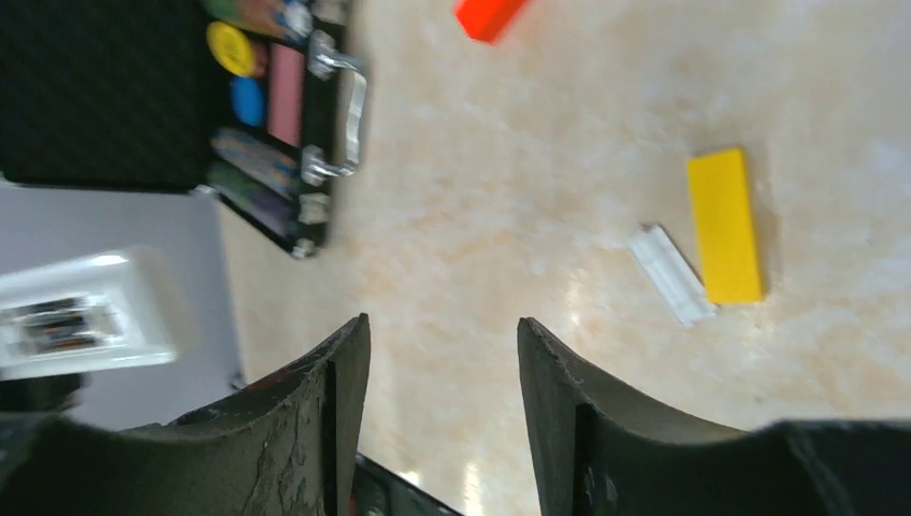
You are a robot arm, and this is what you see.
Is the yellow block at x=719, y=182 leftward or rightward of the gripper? right
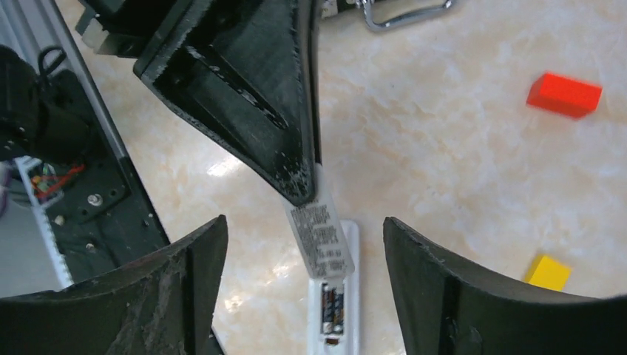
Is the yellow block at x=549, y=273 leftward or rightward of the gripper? right
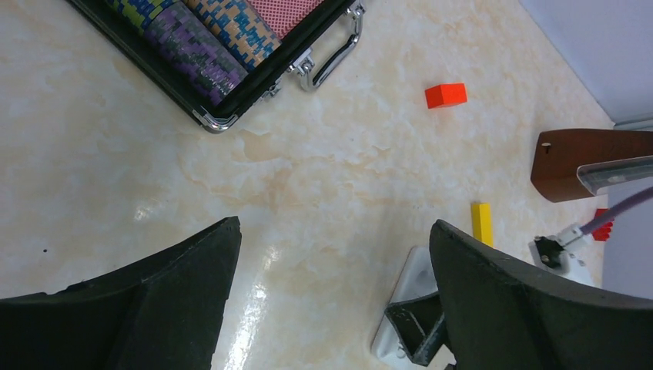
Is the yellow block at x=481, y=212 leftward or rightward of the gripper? right
